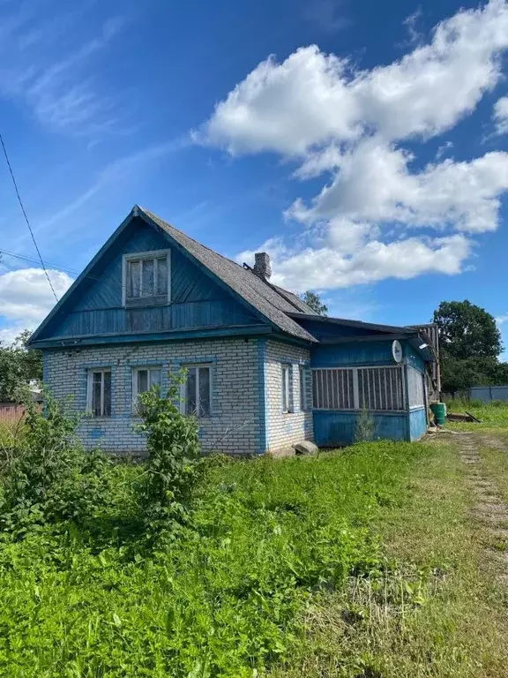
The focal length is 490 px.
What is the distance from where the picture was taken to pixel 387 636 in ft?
9.77

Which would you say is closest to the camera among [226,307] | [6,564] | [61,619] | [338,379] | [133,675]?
[133,675]

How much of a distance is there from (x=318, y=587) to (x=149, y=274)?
9889mm

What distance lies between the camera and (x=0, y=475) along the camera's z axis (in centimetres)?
714

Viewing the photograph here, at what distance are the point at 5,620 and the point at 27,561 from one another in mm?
1284

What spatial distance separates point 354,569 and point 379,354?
9326 mm

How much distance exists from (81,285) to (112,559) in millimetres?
9651

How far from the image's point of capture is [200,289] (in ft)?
38.4

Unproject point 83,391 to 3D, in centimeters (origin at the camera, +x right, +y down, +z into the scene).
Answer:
(-438, 135, 1258)

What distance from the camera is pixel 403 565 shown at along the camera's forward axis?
4020mm

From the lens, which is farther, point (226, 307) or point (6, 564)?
point (226, 307)

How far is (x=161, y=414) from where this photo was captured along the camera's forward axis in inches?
193

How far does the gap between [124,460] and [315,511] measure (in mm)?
6899

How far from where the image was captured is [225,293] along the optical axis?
11.4 metres

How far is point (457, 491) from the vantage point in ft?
22.3

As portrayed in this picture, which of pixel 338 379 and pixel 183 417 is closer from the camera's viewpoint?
pixel 183 417

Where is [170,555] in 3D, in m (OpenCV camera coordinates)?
(-0.72, 1.88, 4.26)

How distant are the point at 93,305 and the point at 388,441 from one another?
821 centimetres

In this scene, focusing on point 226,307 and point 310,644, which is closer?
point 310,644

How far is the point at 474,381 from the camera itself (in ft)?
154

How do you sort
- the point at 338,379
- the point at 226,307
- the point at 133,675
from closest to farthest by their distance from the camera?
the point at 133,675 < the point at 226,307 < the point at 338,379

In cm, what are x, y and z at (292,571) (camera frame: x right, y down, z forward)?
(29, 178, 376)

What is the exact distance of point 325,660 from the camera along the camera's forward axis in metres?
2.82
